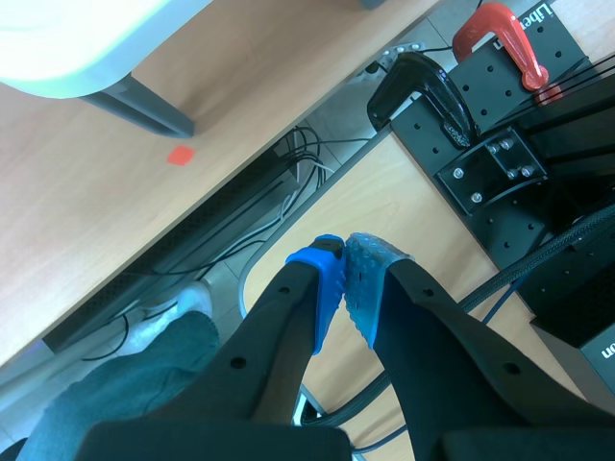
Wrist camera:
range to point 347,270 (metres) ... 0.131
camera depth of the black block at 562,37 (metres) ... 0.362
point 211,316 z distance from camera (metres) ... 1.132
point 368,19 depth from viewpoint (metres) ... 0.385
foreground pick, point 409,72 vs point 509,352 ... point 509,352
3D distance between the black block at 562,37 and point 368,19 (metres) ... 0.188
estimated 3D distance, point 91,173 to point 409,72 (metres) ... 0.349
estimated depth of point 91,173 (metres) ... 0.407
